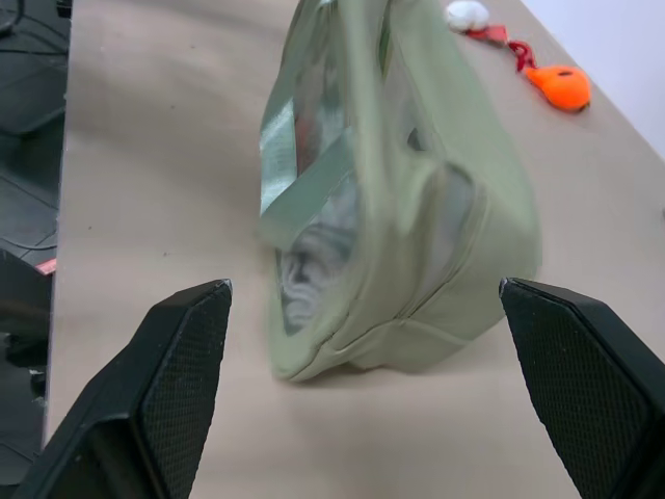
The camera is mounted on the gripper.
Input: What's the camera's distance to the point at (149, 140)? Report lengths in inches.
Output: 12.5
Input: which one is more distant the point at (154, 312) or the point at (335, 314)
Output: point at (335, 314)
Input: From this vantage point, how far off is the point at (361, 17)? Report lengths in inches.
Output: 7.8
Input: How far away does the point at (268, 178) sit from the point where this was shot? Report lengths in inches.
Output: 10.9
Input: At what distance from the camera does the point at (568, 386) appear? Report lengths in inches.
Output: 2.9
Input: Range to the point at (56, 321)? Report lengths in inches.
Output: 9.1
